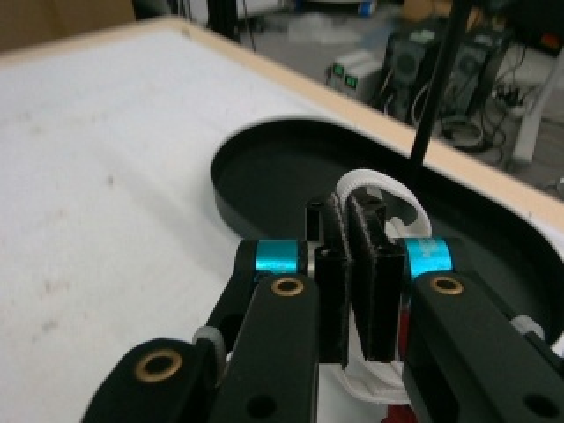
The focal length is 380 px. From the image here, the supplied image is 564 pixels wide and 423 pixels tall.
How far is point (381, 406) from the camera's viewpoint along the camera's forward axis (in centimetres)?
21.8

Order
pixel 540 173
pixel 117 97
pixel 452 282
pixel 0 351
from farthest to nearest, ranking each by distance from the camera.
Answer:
pixel 540 173
pixel 117 97
pixel 0 351
pixel 452 282

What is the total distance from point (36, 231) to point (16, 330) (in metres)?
0.089

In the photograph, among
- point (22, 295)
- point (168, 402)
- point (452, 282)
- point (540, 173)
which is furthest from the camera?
point (540, 173)

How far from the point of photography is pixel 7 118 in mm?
430

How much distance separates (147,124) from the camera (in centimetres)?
42.7

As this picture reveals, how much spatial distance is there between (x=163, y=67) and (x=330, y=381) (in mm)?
464

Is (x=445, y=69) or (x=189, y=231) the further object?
(x=189, y=231)

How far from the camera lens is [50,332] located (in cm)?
25.1

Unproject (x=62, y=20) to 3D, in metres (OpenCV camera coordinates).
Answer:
(-0.927, -0.811, 1.664)

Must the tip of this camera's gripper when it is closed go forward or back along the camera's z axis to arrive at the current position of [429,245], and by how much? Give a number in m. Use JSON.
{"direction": "back", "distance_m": 0.029}

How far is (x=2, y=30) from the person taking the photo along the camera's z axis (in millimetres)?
1550

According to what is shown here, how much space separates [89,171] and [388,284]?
13.98 inches

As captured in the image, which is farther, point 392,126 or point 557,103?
point 557,103

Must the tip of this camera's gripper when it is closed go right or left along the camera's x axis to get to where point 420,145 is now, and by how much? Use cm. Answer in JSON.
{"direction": "right", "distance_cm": 9.7}

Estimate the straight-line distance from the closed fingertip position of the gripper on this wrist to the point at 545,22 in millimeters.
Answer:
176

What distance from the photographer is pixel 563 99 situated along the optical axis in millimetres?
1862

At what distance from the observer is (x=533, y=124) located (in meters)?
1.576

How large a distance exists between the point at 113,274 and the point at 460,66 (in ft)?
5.316

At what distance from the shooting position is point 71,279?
0.280 meters

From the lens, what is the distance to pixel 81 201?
337 millimetres

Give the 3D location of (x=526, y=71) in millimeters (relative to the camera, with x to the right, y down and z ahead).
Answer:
(1349, -775, 2029)

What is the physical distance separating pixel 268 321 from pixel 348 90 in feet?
5.693

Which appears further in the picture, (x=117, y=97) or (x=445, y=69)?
(x=117, y=97)

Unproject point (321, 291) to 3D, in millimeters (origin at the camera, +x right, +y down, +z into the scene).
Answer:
(9, 17, 83)

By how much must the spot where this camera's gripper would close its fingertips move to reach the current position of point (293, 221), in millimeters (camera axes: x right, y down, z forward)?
(-5, 2, 211)

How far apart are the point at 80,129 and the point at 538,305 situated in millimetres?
454
